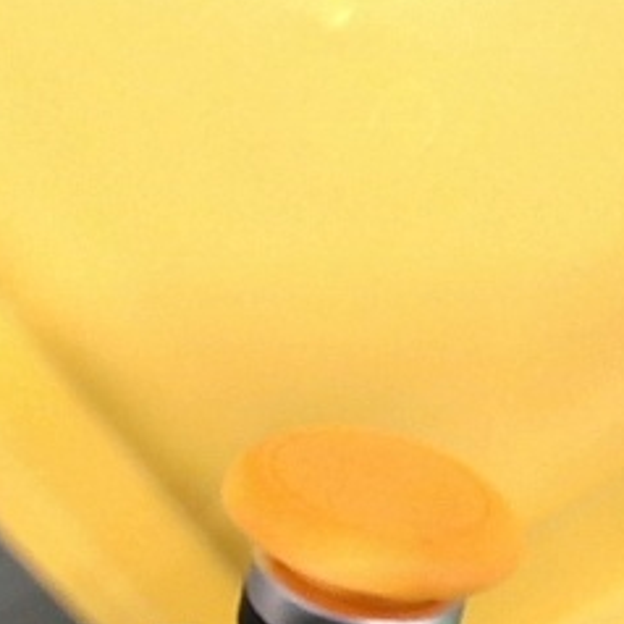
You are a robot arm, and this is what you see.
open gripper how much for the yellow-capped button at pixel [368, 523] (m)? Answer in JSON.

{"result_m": 0.038}

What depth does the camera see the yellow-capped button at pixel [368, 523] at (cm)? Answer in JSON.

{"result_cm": 12.9}

